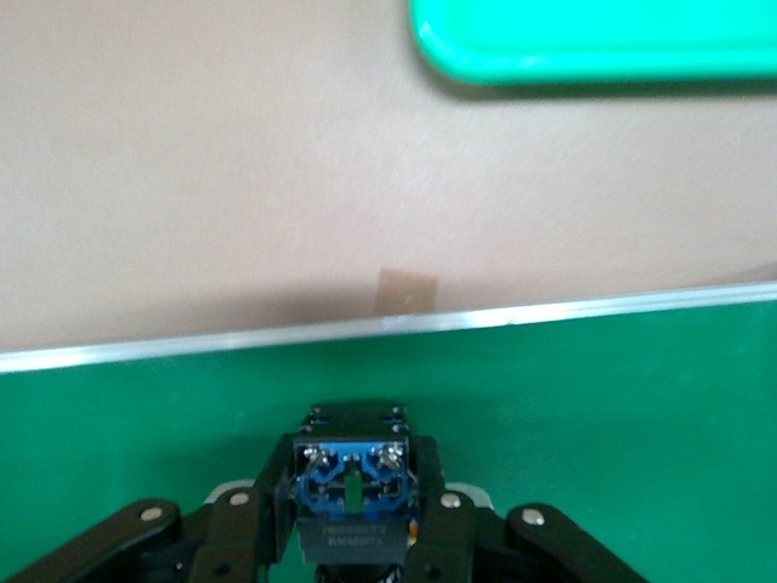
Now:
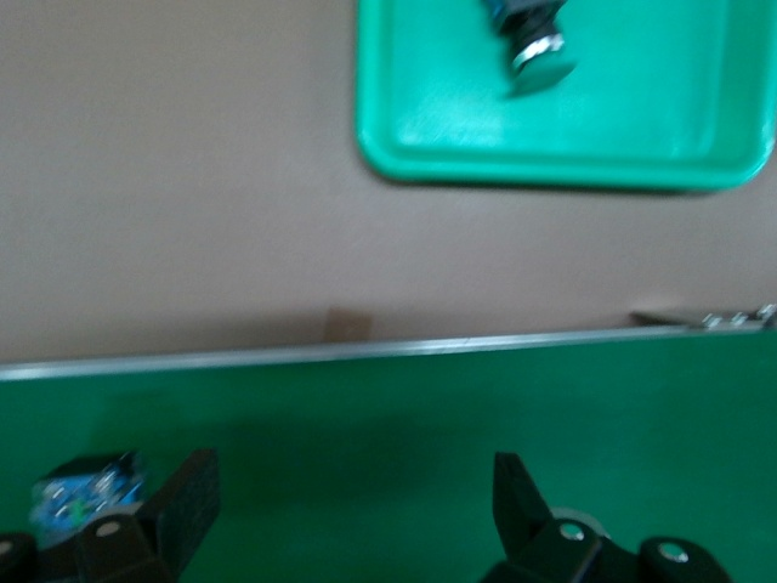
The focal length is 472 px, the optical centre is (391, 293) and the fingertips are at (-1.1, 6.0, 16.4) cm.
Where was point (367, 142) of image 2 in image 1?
[429, 36]
